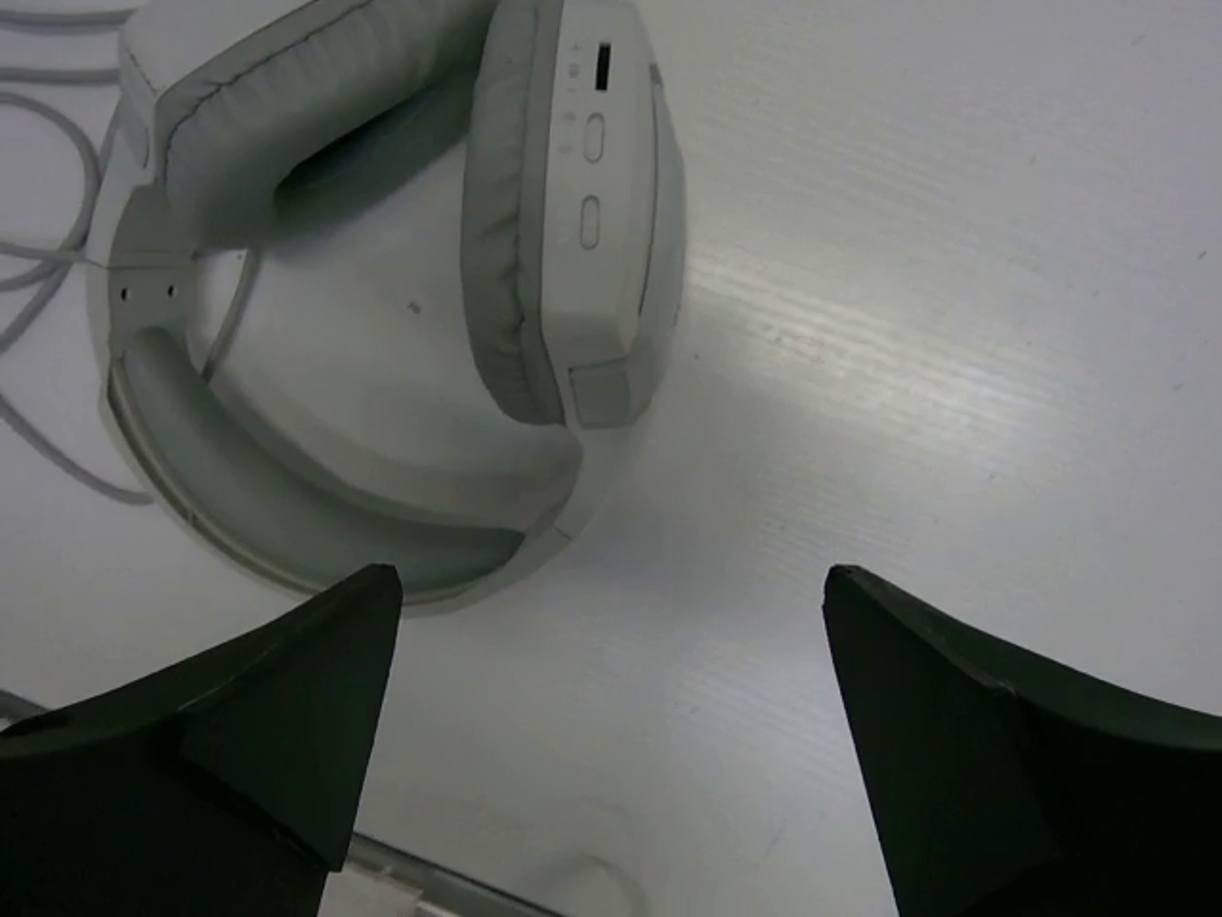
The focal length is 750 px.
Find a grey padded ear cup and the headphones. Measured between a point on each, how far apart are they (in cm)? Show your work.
Grey padded ear cup: at (510, 119), depth: about 17.9 cm
Headphones: at (249, 94), depth: about 18.2 cm
Difference in the image plane: about 6.5 cm
Depth difference = 18.2 - 17.9 = 0.3 cm
Straight-line distance = sqrt(difference in the image plane^2 + depth difference^2) = sqrt(6.5^2 + 0.3^2) = 6.5 cm
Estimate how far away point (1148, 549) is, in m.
0.26
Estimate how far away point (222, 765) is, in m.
0.08
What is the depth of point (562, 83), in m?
0.18
